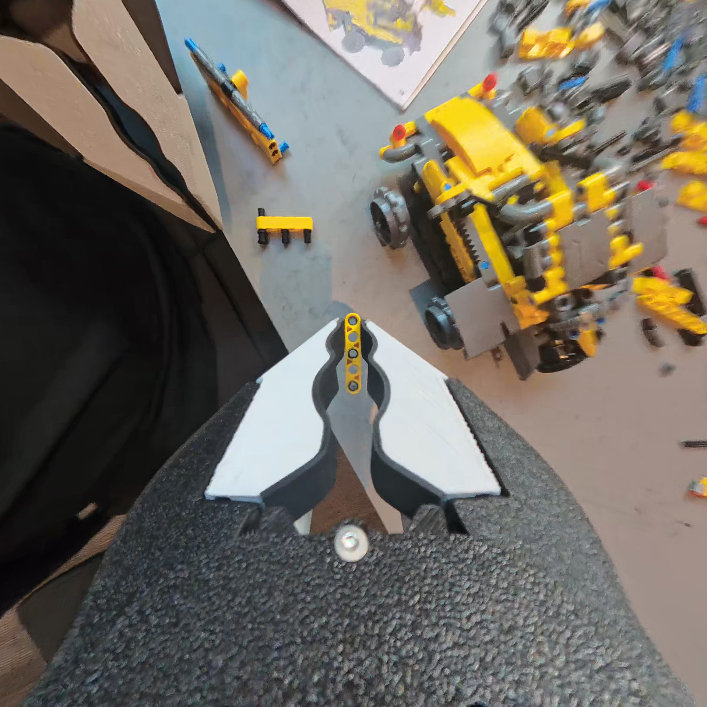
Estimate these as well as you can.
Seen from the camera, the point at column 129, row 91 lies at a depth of one hundred thirty-eight millimetres.
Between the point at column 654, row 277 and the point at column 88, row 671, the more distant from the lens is the point at column 654, row 277.
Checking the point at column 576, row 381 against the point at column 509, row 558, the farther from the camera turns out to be the point at column 576, row 381.
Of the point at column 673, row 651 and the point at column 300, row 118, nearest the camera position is the point at column 300, row 118.
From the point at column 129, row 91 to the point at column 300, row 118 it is one hundred eight millimetres.
